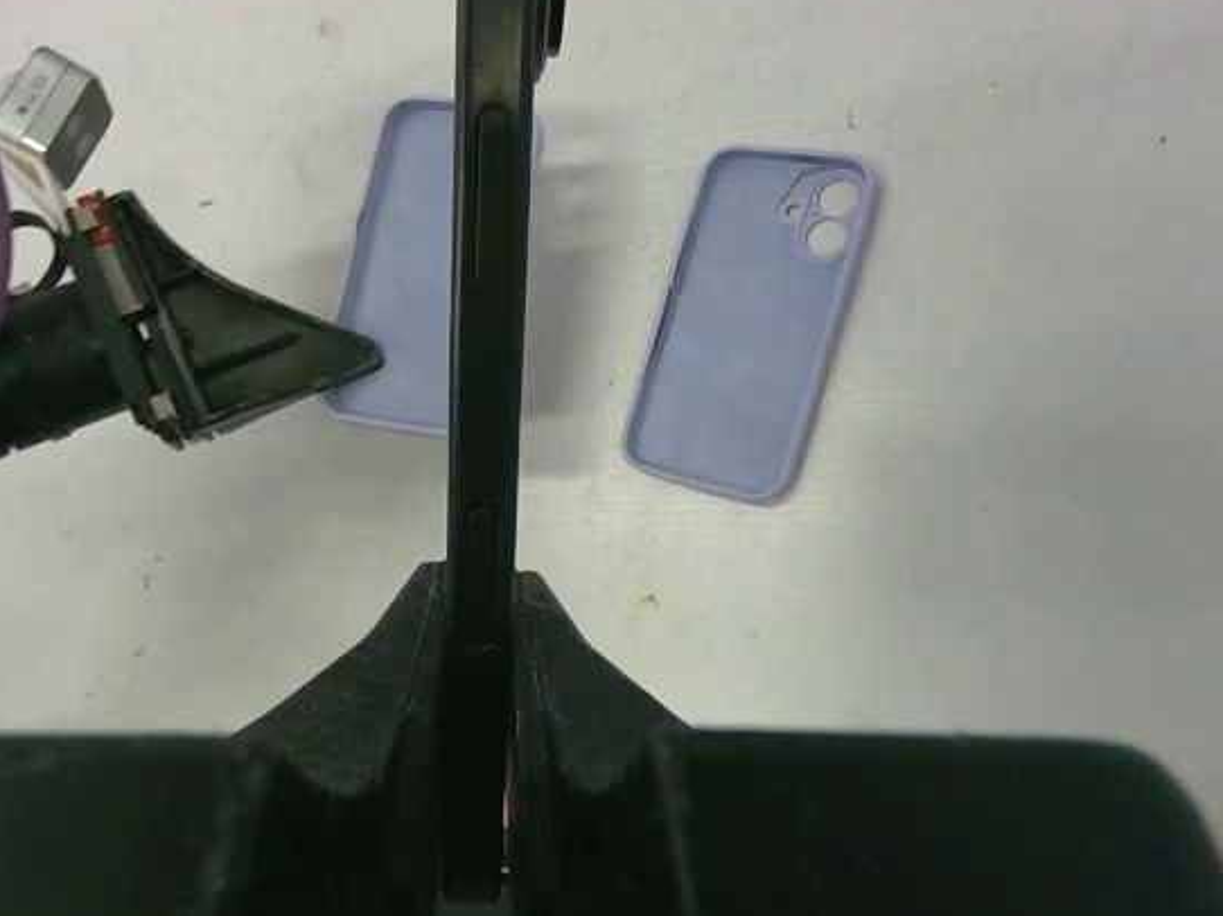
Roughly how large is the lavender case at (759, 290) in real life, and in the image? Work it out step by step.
Actual size ≈ 15.1 cm
Endpoints: (701, 487), (800, 152)
Size in the image = √((800 − 701)² + (487 − 152)²) = 349 px
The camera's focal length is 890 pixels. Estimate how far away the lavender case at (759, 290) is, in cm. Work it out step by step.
Depth = focal length × actual size ÷ size in the image = 890 × 15.1 ÷ 349 = 38.5 cm
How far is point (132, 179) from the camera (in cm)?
57.9
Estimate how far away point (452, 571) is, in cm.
10.9
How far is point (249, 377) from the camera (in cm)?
36.6
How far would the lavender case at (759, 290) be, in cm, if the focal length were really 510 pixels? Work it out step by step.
Depth = focal length × actual size ÷ size in the image = 510 × 15.1 ÷ 349 = 22.1 cm
